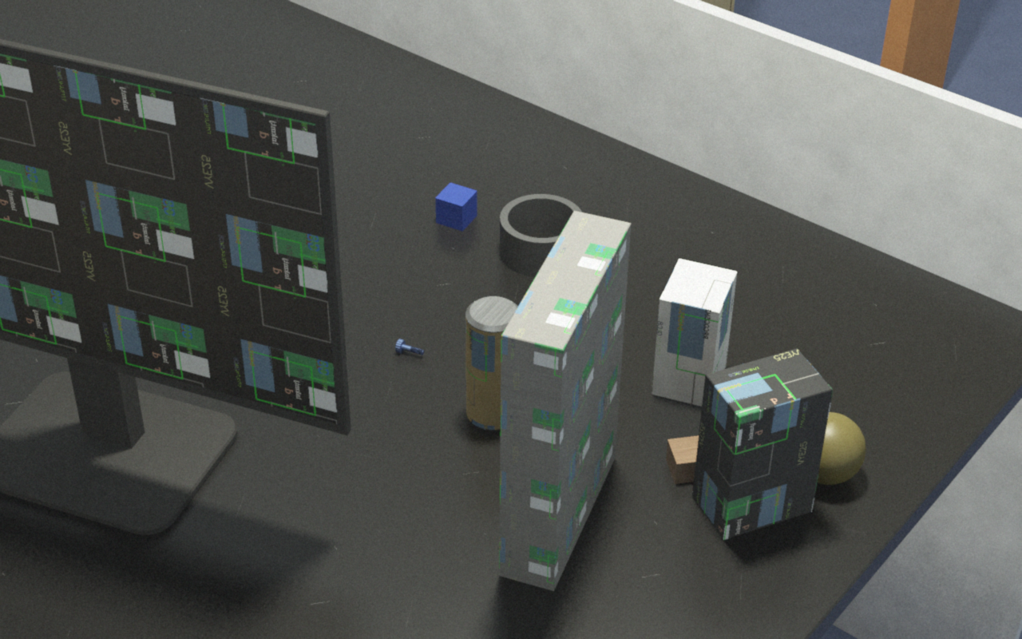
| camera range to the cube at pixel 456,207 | 1.9 metres |
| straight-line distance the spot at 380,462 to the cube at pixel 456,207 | 0.4 metres |
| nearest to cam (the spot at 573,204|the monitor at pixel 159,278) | the monitor at pixel 159,278 |
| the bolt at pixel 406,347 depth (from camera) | 1.8 metres |
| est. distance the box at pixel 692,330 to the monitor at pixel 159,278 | 0.5 metres |
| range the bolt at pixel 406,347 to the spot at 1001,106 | 2.2 metres |
